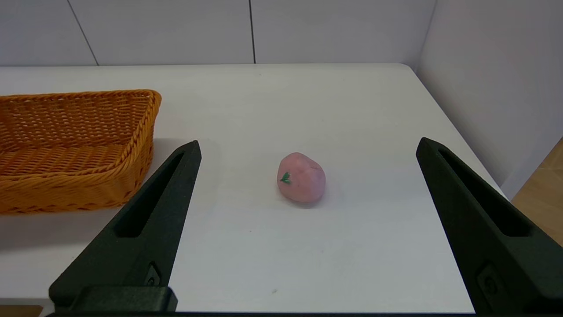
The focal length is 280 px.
more distant of the table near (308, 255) / the basket ... the basket
the peach - width ... 58 mm
measured depth of the peach ... 307 mm
